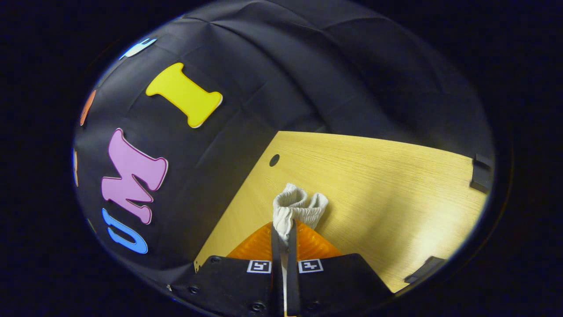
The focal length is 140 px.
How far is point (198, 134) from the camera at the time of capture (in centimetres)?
40.6

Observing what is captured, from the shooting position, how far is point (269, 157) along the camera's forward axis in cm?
53.7

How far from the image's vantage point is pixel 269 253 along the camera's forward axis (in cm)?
7.7

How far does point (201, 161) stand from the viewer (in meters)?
0.44

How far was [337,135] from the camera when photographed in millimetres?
321

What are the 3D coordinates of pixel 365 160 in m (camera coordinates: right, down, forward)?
(0.149, -0.003, 0.222)

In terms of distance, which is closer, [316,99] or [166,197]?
[166,197]

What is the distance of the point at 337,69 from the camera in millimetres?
383

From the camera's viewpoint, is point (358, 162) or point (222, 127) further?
point (222, 127)

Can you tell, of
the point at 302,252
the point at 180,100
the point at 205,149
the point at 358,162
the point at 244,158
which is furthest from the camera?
the point at 244,158

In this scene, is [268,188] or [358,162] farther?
[268,188]

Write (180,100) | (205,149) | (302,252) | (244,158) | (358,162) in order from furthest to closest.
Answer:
(244,158)
(205,149)
(180,100)
(358,162)
(302,252)

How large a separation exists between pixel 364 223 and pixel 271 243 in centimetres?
14.7

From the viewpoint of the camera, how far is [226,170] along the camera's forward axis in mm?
515

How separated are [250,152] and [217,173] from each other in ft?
0.54

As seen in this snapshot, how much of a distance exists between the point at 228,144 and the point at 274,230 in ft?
1.47

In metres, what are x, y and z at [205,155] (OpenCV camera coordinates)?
(-0.272, -0.028, 0.443)

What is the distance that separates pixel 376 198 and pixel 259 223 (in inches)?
11.54

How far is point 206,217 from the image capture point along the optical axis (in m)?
0.50

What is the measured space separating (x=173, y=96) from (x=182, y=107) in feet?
0.20

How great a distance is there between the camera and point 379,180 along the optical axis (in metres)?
0.18

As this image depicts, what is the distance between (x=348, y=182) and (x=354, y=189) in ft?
0.07

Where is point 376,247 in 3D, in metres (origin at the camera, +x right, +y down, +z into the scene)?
(0.125, 0.128, 0.122)
